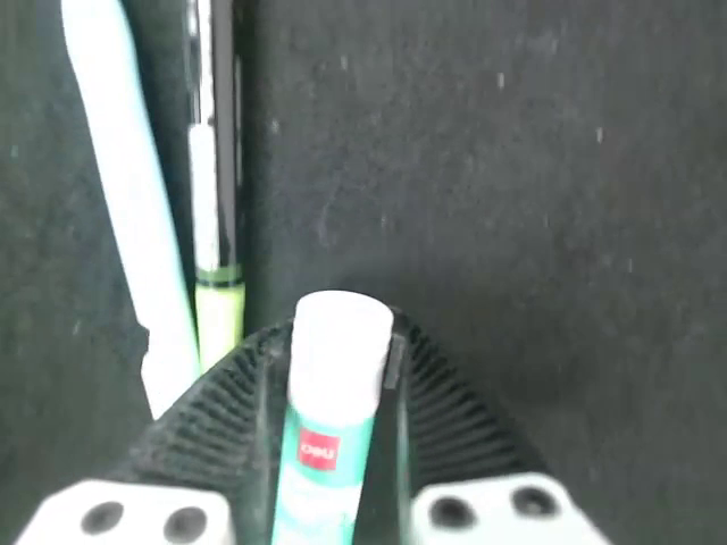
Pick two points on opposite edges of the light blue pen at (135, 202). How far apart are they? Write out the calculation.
Physical span: about 1.3 cm
Edges: (108, 209), (165, 196)
Apparent span = sqrt((165 - 108)^2 + (209 - 196)^2) = 58 px
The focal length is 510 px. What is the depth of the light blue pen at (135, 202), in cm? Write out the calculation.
Distance from the camera = focal length * physical span / apparent span = 510 * 1.3 / 58 = 11.4 cm
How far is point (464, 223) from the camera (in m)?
0.120
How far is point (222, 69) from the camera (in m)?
0.105
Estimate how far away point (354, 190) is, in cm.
11.7
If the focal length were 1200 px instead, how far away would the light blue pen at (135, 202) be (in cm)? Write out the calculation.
Distance from the camera = focal length * physical span / apparent span = 1200 * 1.3 / 58 = 26.9 cm
